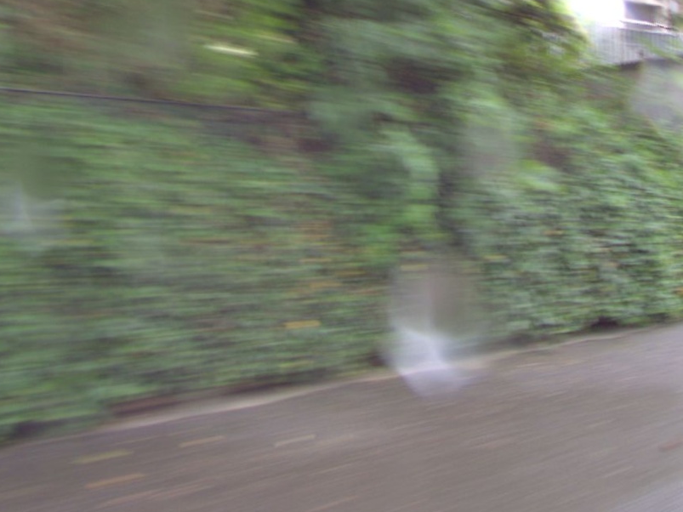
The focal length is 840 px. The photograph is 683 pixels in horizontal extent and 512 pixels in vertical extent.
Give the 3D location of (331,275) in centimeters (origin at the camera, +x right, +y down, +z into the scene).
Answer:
(-8, 13, 566)

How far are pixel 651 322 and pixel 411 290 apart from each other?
3.36m

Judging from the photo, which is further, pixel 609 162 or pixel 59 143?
pixel 609 162

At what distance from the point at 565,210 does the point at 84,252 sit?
4.56m

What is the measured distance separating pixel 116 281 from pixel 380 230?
84.1 inches

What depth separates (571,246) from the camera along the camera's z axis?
747 cm

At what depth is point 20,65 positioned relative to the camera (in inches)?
217

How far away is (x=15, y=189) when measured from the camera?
4.10m

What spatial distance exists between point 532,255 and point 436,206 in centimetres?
116

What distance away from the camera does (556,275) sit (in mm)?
7312

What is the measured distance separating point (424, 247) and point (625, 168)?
3.02 metres

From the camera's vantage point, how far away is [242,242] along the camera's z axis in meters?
5.13

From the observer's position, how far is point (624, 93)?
9312mm

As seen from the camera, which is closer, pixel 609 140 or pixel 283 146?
pixel 283 146

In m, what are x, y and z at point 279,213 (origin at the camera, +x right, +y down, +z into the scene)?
(-0.40, -0.26, 5.34)

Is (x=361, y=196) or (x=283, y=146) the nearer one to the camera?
(x=283, y=146)

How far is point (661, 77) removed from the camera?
9.72m

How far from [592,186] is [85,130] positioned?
498cm

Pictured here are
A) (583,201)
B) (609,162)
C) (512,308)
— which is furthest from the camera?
(609,162)

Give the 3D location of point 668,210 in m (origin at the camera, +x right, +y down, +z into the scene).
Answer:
(3.16, -0.44, 8.58)

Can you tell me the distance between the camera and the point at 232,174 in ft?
16.9

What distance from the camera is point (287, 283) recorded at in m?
5.36

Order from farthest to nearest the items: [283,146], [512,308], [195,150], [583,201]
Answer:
[583,201], [512,308], [283,146], [195,150]
